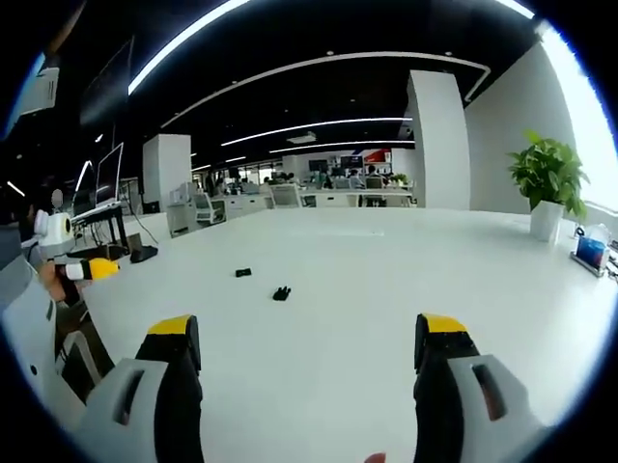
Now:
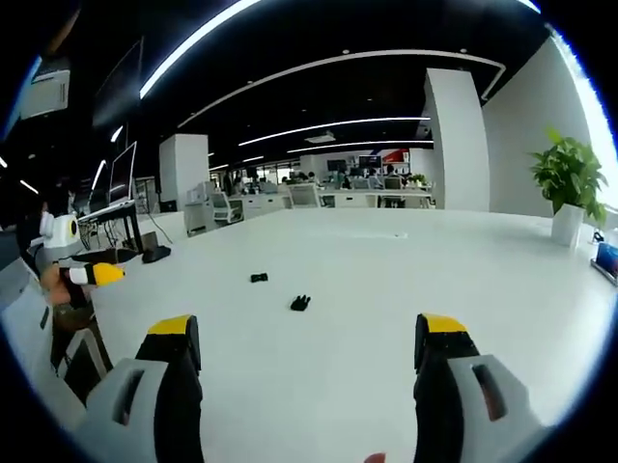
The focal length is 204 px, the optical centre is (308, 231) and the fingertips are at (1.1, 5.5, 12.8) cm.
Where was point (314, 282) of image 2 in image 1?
[297, 279]
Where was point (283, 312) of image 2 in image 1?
[269, 306]
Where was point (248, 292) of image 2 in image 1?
[234, 287]
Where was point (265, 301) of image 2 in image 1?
[250, 296]
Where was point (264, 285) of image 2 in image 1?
[248, 279]
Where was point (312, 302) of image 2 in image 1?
[294, 295]
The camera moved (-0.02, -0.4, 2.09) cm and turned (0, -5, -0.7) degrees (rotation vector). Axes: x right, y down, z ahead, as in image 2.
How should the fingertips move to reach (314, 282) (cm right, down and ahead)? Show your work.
Match in image 1: (297, 279)
Lens distortion: small
With the camera's turn undone = (297, 279) rotated by (0, 5, 0.7) degrees = (314, 279)
Shift in y = 279 - 282 = -3 px, too small to triangulate
Depth by eye: about 33.7 cm
Right of the camera: about 1.1 cm
Down from the camera: about 8.6 cm
From the fingertips = (right, down, depth) - fingertips = (1.1, 8.6, 33.7) - (1.1, 5.5, 12.8) = (0.0, 3.1, 20.9) cm
If I closed now, would that point be between the fingertips? no
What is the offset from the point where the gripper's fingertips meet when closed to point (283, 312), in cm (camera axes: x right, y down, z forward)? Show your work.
Match in image 1: (269, 306)
Lens distortion: small
With the camera's turn undone = (269, 306) rotated by (0, 5, 0.7) degrees = (286, 305)
Shift in y = 305 - 312 = -7 px, too small to triangulate
Depth by eye: about 25.4 cm
Right of the camera: about -3.3 cm
Down from the camera: about 10.7 cm
From the fingertips = (right, down, depth) - fingertips = (-3.3, 10.7, 25.4) - (1.1, 5.5, 12.8) = (-4.4, 5.2, 12.6) cm
If I closed now, would that point be between the fingertips? no
